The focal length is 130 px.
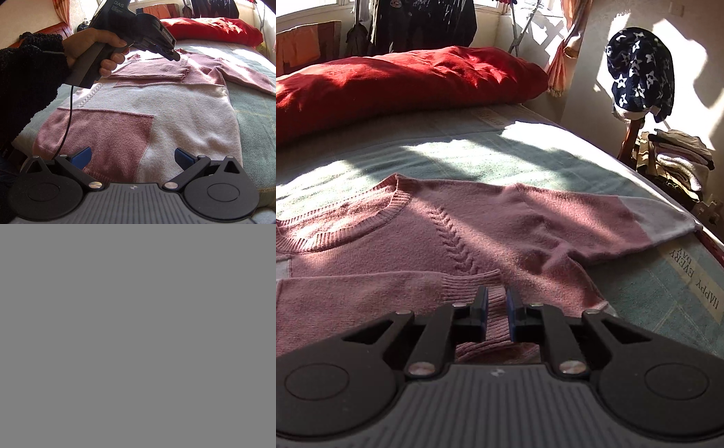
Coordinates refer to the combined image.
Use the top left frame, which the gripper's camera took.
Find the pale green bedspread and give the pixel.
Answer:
(255, 110)

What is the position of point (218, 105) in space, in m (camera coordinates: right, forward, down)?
(0.154, 0.198, -0.024)

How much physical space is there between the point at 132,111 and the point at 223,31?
0.791 meters

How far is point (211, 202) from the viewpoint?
3.9 cm

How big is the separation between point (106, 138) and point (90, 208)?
172mm

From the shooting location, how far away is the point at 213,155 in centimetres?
14.5

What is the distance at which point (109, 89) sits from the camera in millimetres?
341

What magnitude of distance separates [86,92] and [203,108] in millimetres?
320

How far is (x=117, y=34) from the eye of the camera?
0.539ft

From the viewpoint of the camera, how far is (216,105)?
0.200 meters

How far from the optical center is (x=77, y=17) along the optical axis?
1.519 meters

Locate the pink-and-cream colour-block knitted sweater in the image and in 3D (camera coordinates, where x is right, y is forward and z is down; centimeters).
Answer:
(155,107), at (4.0, 23.5, -2.1)

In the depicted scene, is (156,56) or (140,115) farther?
(156,56)

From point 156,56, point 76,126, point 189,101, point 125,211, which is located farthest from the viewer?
point 156,56

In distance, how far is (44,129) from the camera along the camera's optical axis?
28.7 cm

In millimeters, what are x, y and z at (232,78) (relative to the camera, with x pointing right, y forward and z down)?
(243, 236, -97)

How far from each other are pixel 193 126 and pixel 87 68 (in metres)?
0.185

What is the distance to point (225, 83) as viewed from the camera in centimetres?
23.0

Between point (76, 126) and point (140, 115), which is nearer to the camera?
point (140, 115)
